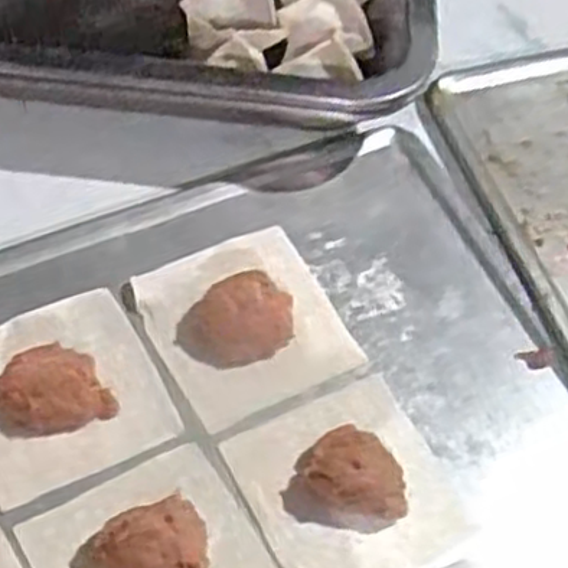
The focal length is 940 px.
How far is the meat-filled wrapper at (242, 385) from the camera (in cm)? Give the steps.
Edge pixels: (162, 360), (321, 285)
Physical size ≈ 7.4 cm
Size in pixels = √((321 − 162)² + (360 − 285)²) = 176 px
Depth = focal length × physical size ÷ size in pixels = 940 × 7.4 ÷ 176 = 39.5 cm
